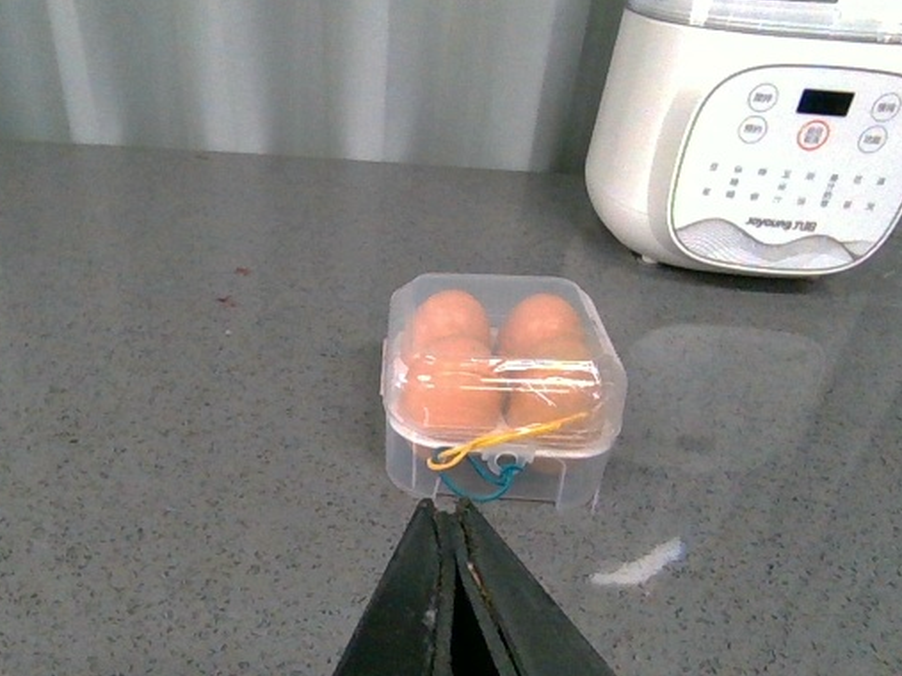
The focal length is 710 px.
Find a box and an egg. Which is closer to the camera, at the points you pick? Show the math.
Box: pixel (504, 374), depth ≈ 28.6 cm
Egg: pixel (543, 319), depth ≈ 31.9 cm
Comparison: 28.6 < 31.9
Closer to the camera: box
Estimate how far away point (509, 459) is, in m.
0.28
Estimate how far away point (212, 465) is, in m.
0.31
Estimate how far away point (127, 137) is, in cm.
73.4
